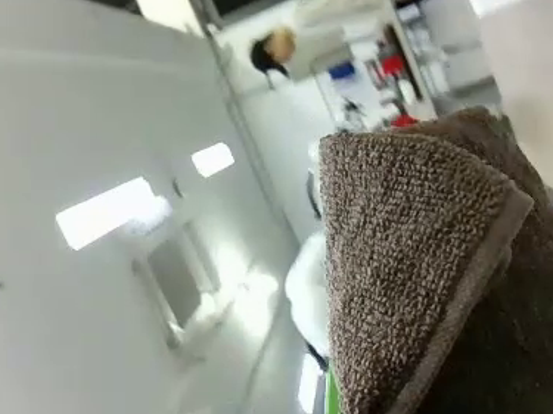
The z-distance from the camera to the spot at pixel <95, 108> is 3.16 meters.
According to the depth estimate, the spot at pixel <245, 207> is 5.10 meters from the camera.
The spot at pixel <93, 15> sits 3.55 meters from the camera.
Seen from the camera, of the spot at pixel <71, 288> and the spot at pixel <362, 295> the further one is the spot at pixel <71, 288>.
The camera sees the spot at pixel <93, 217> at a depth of 2.76 meters.
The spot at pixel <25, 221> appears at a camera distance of 2.25 meters.
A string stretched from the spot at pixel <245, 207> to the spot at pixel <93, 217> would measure 2.44 meters.
